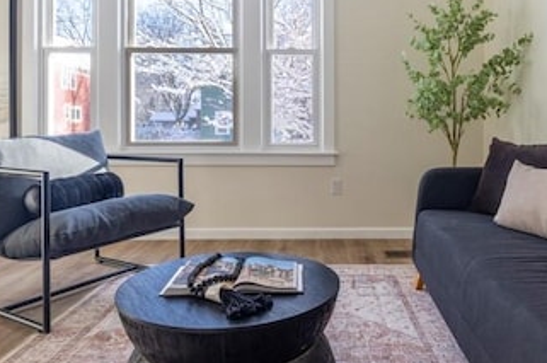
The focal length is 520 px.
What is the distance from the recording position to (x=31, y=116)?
160 inches

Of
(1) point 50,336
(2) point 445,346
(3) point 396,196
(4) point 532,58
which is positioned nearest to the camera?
(2) point 445,346

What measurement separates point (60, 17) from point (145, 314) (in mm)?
3251

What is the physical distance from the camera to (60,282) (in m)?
3.13

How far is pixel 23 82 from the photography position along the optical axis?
4062 millimetres

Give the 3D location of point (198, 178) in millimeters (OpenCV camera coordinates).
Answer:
(-527, -41, 4004)

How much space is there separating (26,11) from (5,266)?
5.97 ft

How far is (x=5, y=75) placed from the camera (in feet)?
13.3

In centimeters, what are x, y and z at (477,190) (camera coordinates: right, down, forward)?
(103, 5, 250)

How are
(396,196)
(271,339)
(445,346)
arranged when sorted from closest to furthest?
(271,339), (445,346), (396,196)

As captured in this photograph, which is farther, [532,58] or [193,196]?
[193,196]

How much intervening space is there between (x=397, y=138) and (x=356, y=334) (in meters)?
1.97

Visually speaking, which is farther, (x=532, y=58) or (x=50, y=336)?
(x=532, y=58)

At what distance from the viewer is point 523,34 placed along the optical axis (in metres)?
2.98

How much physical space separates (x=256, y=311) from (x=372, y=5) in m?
2.88

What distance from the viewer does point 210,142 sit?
4.03 m

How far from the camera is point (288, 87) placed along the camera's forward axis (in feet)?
12.9

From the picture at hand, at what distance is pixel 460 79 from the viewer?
291 centimetres

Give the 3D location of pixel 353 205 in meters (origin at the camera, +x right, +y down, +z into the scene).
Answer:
(0.62, 0.17, 3.90)

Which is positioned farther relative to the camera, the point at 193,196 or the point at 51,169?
the point at 193,196

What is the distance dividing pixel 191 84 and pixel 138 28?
58 cm

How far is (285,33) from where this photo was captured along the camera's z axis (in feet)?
12.8

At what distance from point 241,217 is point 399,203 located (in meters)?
1.19
